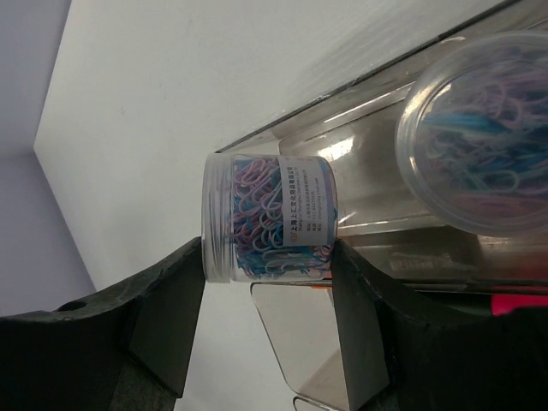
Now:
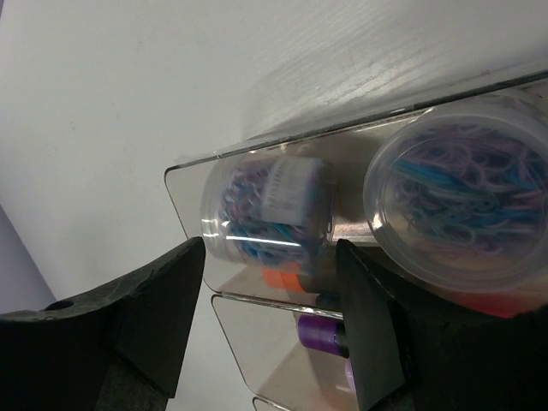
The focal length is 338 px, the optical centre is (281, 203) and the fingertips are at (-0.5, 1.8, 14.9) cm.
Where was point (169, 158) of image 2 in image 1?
[211, 141]
